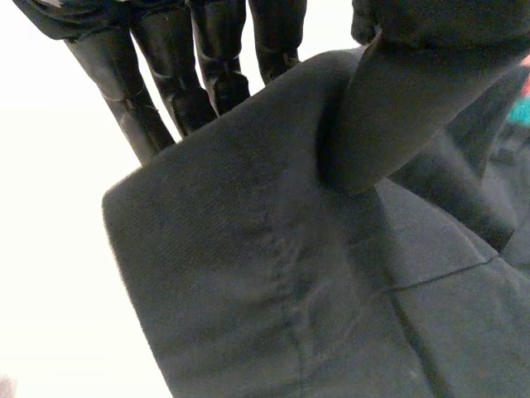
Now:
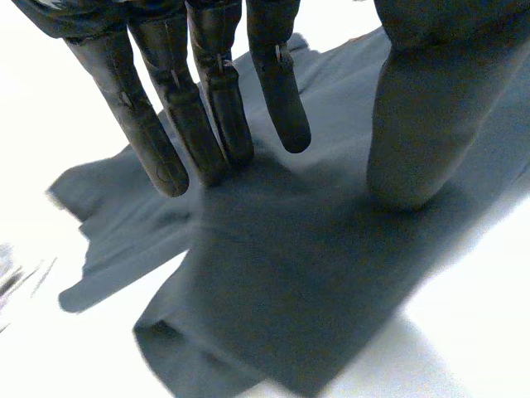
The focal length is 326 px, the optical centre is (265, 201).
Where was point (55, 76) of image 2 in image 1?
[107, 185]
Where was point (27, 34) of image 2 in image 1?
[95, 146]
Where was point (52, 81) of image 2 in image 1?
[102, 189]
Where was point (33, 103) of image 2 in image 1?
[77, 207]
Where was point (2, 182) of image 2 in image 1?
[16, 284]
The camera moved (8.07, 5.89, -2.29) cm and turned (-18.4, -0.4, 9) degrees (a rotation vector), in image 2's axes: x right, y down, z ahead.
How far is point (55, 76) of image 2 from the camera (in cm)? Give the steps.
Match in image 1: (107, 185)
Lens distortion: small
With the camera's turn undone = (107, 185) rotated by (18.4, 0.4, -9) degrees = (92, 102)
Shift in x = 92 - 55 = 37 px
Pixels from centre = 92 - 265 = -173 px
Depth = (focal length * move right - pixels from centre * move ahead) / shift = (326 * 8.07 - (-173) * (-2.29)) / 37 = (2630.82 - 396.17) / 37 = 2234.65 / 37 = 60.4 cm
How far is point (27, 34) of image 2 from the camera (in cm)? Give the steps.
Match in image 1: (95, 146)
Lens distortion: small
With the camera's turn undone = (95, 146) rotated by (18.4, 0.4, -9) degrees = (65, 60)
Shift in x = 65 - 27 = 38 px
Pixels from centre = 65 - 265 = -200 px
Depth = (focal length * move right - pixels from centre * move ahead) / shift = (326 * 8.07 - (-200) * (-2.29)) / 38 = (2630.82 - 458) / 38 = 2172.82 / 38 = 57.2 cm
